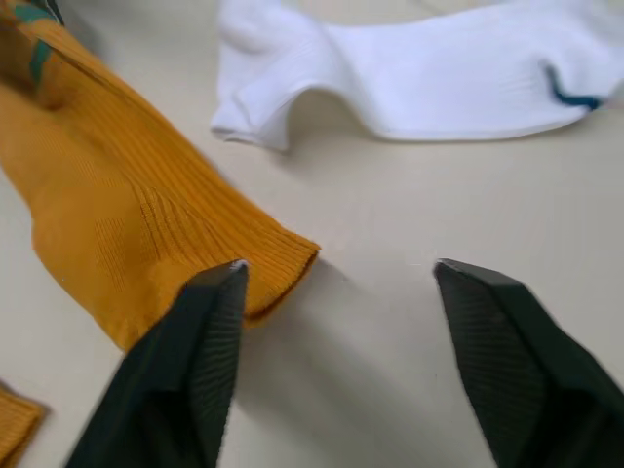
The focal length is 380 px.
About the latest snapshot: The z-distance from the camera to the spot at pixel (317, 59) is 6.4 in.
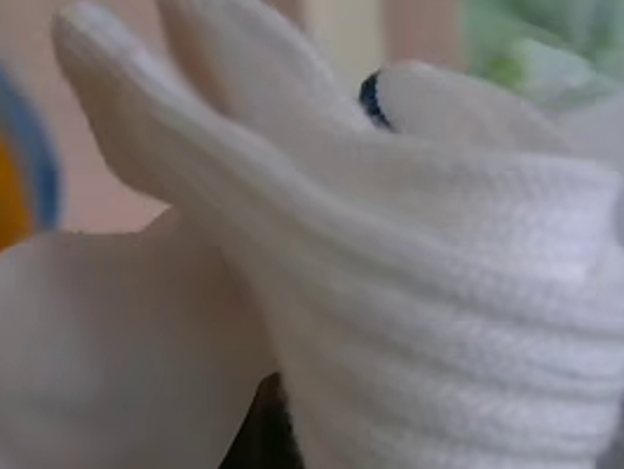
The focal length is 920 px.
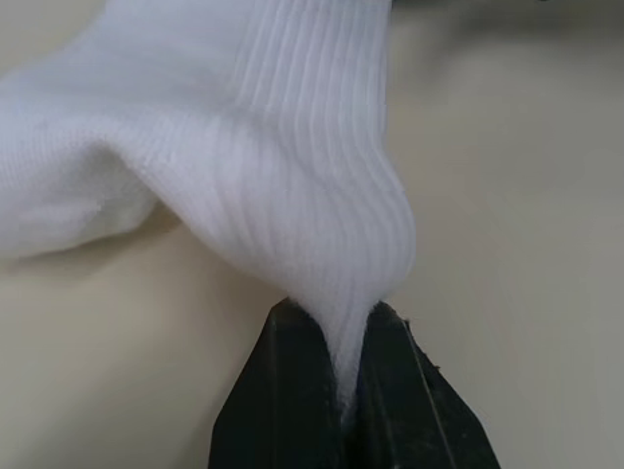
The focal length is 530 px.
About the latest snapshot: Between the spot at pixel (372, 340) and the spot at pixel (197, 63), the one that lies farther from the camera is the spot at pixel (197, 63).
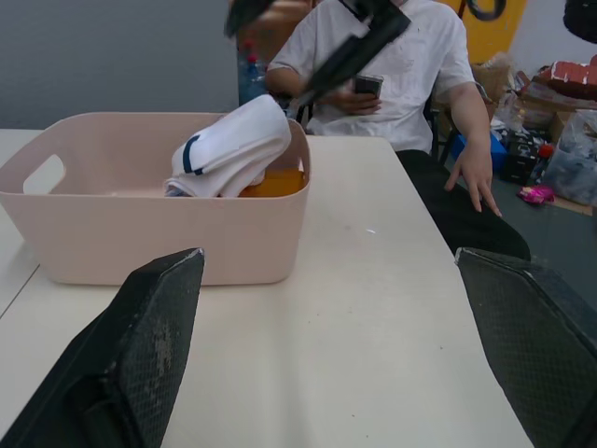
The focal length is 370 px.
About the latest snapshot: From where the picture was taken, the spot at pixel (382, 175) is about 19.6 in away.
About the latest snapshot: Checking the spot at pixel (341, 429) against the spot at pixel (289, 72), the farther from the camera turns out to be the spot at pixel (289, 72).
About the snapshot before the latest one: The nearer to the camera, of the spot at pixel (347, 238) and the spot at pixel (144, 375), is the spot at pixel (347, 238).
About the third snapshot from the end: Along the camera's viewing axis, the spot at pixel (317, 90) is 2.9 in out.
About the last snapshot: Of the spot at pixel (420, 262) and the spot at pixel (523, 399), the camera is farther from the spot at pixel (420, 262).
